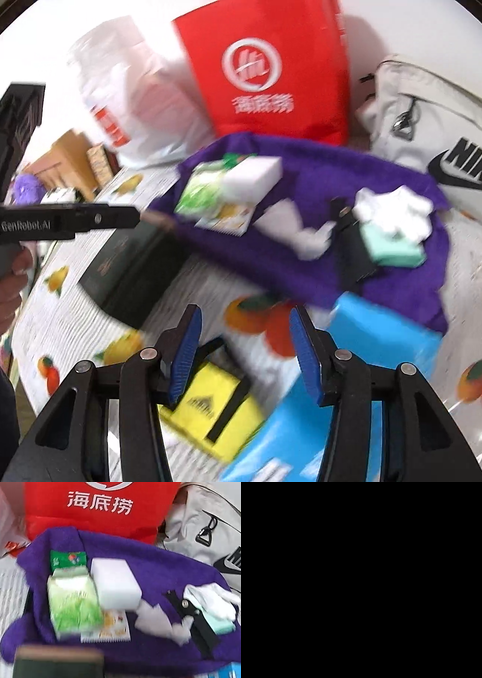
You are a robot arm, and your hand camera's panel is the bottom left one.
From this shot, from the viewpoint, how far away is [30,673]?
0.131 metres

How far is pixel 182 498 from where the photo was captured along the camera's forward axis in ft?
1.231

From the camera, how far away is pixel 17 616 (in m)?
0.223

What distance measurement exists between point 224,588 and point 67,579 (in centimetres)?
29.0

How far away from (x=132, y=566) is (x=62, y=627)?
17.8 centimetres

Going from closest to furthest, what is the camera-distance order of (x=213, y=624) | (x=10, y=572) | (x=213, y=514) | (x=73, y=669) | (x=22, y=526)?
(x=73, y=669), (x=10, y=572), (x=213, y=624), (x=22, y=526), (x=213, y=514)

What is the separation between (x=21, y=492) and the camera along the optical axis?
28.1 cm

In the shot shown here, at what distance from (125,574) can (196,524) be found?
0.200 metres

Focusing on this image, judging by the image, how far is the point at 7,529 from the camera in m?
0.281

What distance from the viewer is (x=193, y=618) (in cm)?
29.1

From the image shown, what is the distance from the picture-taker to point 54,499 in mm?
275

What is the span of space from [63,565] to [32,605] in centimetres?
9.3

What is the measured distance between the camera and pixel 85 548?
32.2 cm

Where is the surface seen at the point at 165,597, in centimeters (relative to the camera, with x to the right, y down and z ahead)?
(7.4, 2.6, 32.0)

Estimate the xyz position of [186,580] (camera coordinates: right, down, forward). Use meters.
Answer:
(0.125, -0.004, 0.368)

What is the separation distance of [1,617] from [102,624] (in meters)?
0.130

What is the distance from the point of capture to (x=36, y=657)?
0.465ft

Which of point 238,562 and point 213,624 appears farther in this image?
point 238,562

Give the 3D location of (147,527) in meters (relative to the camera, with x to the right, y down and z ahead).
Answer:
(0.047, -0.092, 0.335)

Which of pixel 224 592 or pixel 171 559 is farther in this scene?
pixel 171 559

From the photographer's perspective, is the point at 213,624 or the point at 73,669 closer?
the point at 73,669

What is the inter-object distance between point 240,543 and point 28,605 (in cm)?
40.3

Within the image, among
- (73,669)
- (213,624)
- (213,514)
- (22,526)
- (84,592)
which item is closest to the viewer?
(73,669)
